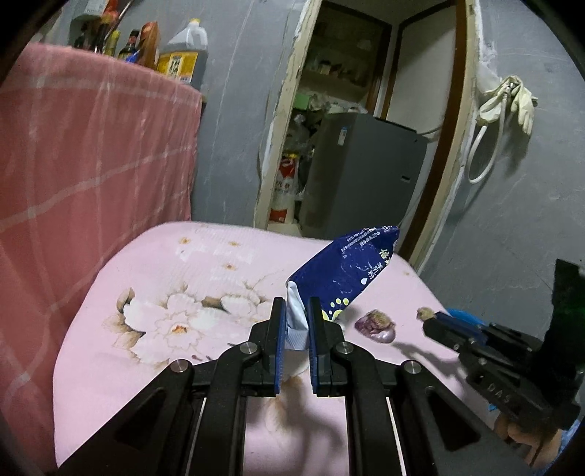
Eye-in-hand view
Input: Estimate the distance between the camera and the blue bag at [347, 273]. A rough figure will do.
Output: 6 inches
Input: What is the distance between the camera and the pink desk at [154, 264]? A rough figure will do.
Output: 9 inches
Input: Please give distance of the spot at pixel [306, 301] from the pink desk at [154, 264]. A rough figure will do.
Output: 8 inches
Input: Can you tell how far the spot at pixel [105, 212] is from the camera? A rough figure will do.
Output: 8 inches
